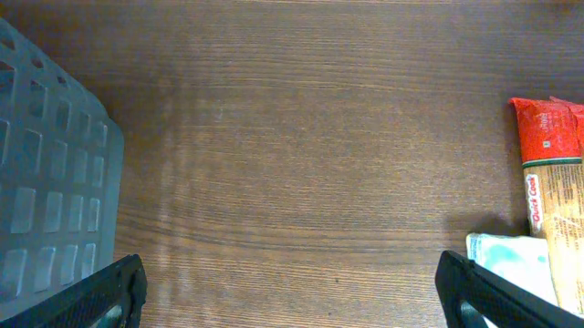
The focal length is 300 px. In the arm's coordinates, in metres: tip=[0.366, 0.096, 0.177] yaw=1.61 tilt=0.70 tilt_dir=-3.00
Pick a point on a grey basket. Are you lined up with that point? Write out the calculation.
Grey basket: at (61, 139)
Where the gripper would land, going straight down: (310, 248)
Offset right in the image ~ -0.179 m
Offset up in the image ~ 0.079 m
Image right, in the arm's axes = (cos(yaw), sin(yaw)) = (cos(1.61), sin(1.61)) = (-0.039, 0.999)
Image up, in the arm's axes = (-sin(yaw), cos(yaw)) = (-0.999, -0.039)
Move = offset right * image right + offset up * image up = -0.179 * (-0.039, 0.999) + 0.079 * (-0.999, -0.039) = (-0.072, -0.182) m
New position = tip + move = (0.366, 0.096) + (-0.072, -0.182) = (0.294, -0.086) m
Distance to move = sqrt((-0.072)**2 + (-0.182)**2) = 0.196 m
Lined up (within 0.02 m)? 0.196 >= 0.02, so no
